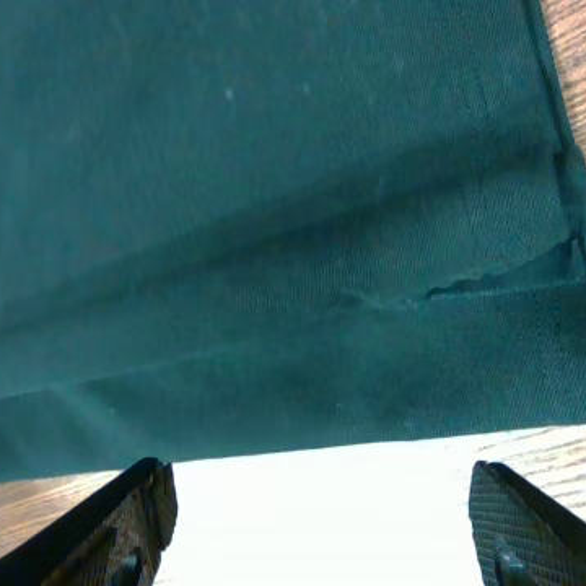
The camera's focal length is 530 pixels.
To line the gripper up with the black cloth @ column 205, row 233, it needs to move 4.3 cm left.
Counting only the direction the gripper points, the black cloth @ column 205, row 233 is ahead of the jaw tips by 11.3 cm.
